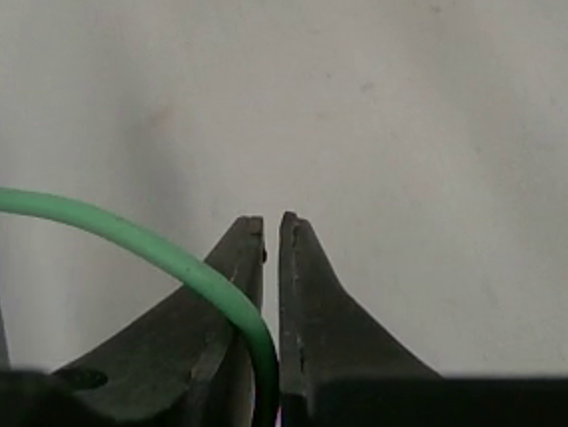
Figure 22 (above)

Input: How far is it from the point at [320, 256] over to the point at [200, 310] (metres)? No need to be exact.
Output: approx. 0.03 m
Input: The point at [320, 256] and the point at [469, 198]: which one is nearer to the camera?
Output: the point at [320, 256]
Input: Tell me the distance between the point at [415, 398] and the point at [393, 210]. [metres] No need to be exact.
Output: approx. 0.28 m
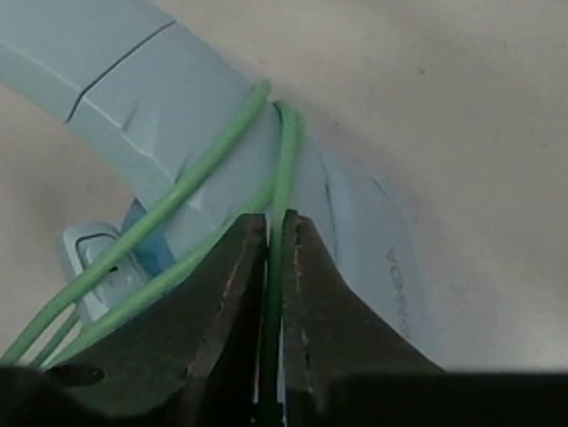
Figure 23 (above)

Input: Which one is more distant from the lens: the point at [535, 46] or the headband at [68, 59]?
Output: the point at [535, 46]
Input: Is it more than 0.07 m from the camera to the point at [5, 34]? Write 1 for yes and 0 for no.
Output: 1
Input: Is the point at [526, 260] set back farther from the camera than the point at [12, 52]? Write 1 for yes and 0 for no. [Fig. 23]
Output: 1
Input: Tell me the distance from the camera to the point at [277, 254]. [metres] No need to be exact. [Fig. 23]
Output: approx. 0.13 m
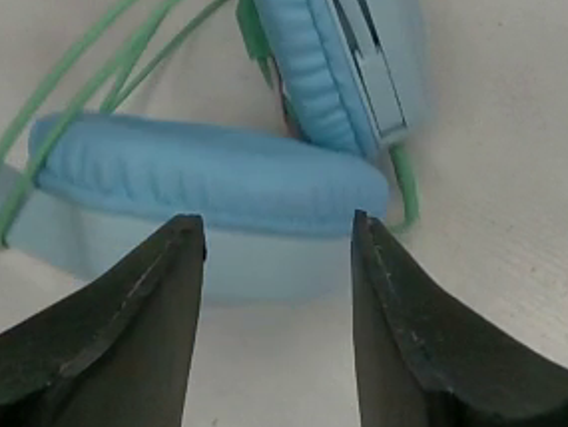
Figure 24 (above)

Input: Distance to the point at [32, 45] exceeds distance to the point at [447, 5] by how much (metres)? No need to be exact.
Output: approx. 0.06 m
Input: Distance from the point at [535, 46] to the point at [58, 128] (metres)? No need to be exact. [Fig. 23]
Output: approx. 0.21 m
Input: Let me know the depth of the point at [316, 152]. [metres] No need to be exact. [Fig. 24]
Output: approx. 0.24 m
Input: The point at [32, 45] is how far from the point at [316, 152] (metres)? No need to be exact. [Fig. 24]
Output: approx. 0.23 m
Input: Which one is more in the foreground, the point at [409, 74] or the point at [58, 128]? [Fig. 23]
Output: the point at [409, 74]
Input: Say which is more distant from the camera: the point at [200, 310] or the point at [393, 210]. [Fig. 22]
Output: the point at [393, 210]
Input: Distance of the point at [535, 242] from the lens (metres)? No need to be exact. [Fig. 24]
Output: approx. 0.31 m
